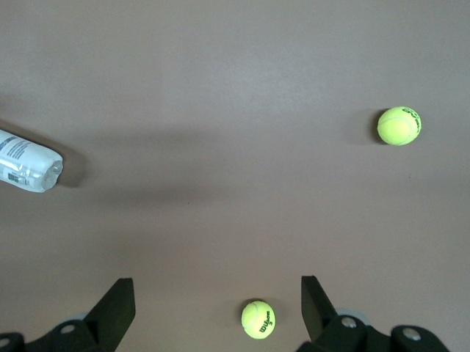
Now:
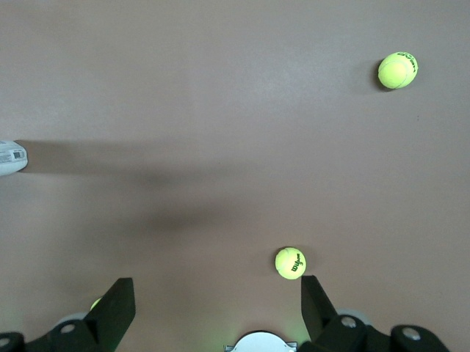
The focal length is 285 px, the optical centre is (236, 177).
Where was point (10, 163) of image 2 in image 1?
out of view
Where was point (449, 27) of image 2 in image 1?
[454, 85]
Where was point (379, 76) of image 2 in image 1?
[378, 129]
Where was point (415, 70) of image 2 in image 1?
[418, 130]
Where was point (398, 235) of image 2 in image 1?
[373, 293]
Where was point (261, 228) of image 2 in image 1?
[229, 278]
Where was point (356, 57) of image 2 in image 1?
[356, 103]
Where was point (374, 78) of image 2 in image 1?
[372, 129]
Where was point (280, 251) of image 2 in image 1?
[249, 304]
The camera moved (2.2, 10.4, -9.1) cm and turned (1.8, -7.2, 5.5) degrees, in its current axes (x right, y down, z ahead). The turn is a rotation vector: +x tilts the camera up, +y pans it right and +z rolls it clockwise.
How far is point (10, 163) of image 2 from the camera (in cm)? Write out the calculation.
Match in image 1: out of view, so can't triangulate
Depth ≈ 57.1 cm
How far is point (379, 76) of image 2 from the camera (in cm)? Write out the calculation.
Match in image 1: (378, 129)
Lens distortion: small
Corrected for the turn = (378, 129) rotated by (-1.8, 7.2, -5.5) degrees = (420, 119)
Disparity in y = 119 − 76 = 43 px
Pixels from centre = 119 − 177 = -58 px
Depth = (focal length × move down − pixels from centre × move ahead) ÷ disparity = (285 × 10.4 − (-58) × (-9.1)) ÷ 43 = (2964 − 527.8) ÷ 43 = 2436.2 ÷ 43 = 56.7 cm
